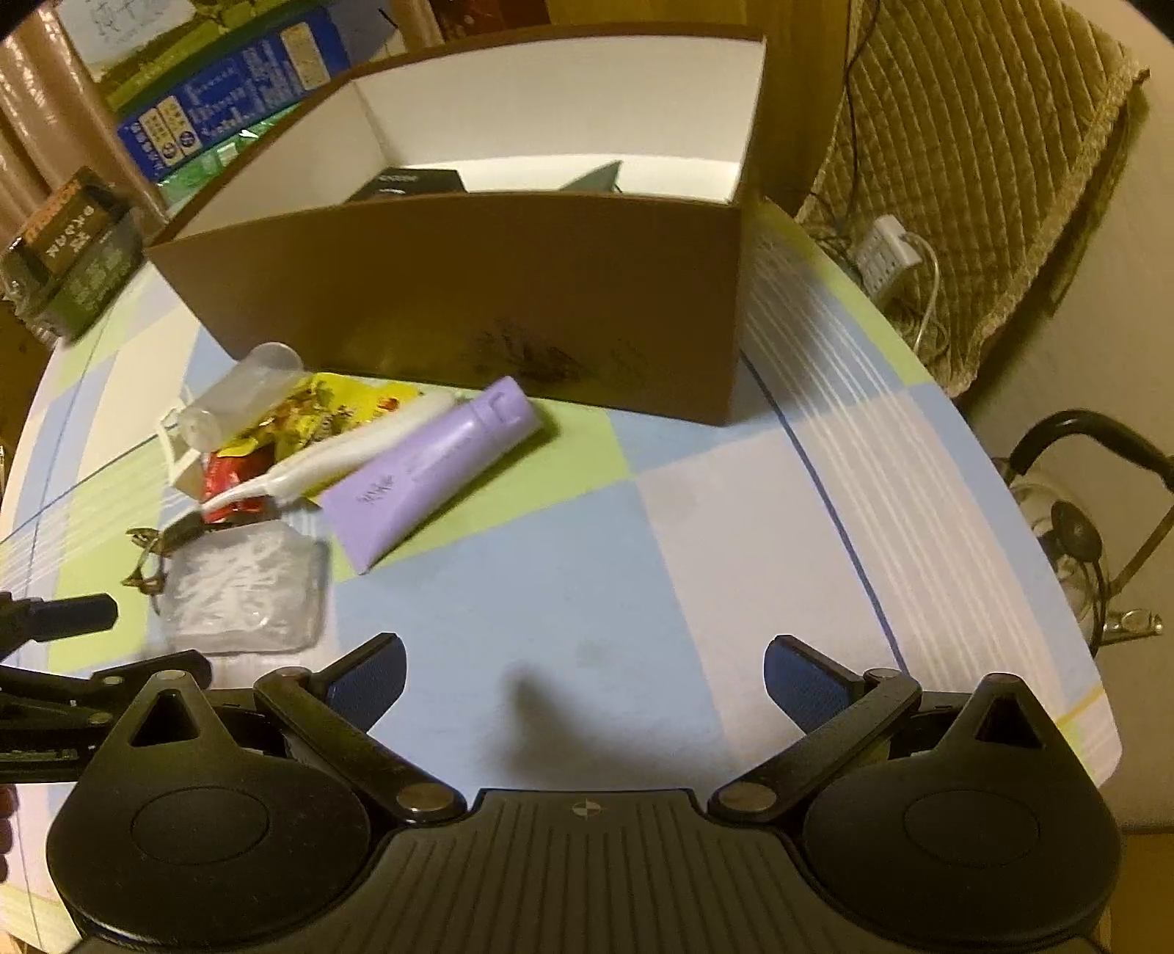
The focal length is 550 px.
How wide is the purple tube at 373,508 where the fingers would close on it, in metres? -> I'd estimate 0.03 metres.
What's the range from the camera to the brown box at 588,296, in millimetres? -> Looks like 190 millimetres.
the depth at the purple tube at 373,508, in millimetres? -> 237 millimetres or so.
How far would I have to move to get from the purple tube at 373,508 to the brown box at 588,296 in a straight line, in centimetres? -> I'd say 13 centimetres.
